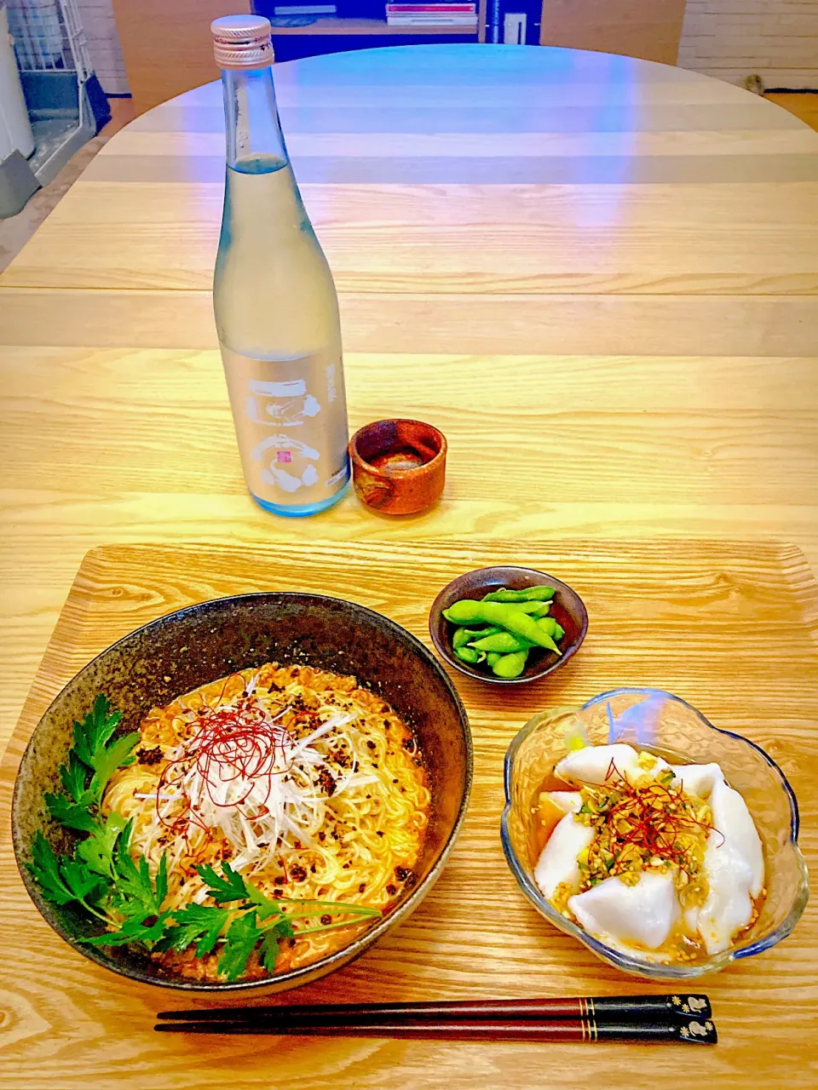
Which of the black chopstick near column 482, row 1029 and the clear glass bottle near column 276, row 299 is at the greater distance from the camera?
clear glass bottle
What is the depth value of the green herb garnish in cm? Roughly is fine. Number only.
52
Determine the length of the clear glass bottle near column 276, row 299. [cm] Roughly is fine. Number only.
26
